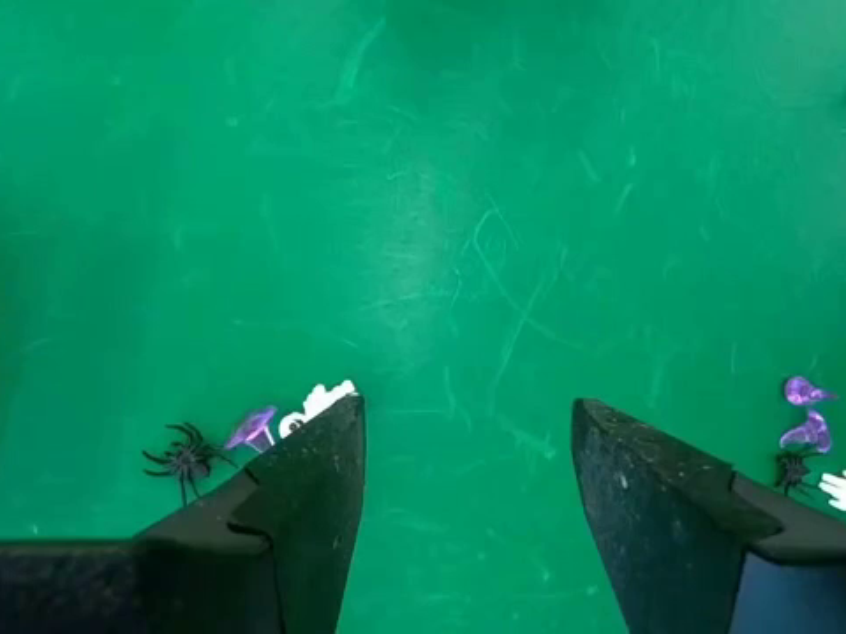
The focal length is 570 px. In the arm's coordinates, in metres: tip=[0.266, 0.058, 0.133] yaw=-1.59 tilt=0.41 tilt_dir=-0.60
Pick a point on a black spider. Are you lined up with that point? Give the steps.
Black spider: at (792, 458)
Spot straight below the gripper: (369, 365)
Offset right in the image ≈ 0.228 m
Offset up in the image ≈ -0.057 m
Image right, in the arm's axes = (cos(yaw), sin(yaw)) = (cos(-1.59), sin(-1.59)) = (-0.019, -1.000)
Image up, in the arm's axes = (-sin(yaw), cos(yaw)) = (1.000, -0.019)
Move = offset right * image right + offset up * image up = 0.228 * (-0.019, -1.000) + (-0.057) * (1.000, -0.019) = (-0.061, -0.227) m
Goal = tip + move = (0.266, 0.058) + (-0.061, -0.227) = (0.205, -0.169) m
Distance to move = sqrt((-0.061)^2 + (-0.227)^2) = 0.235 m
Lined up (within 0.02 m)? 0.235 >= 0.02, so no
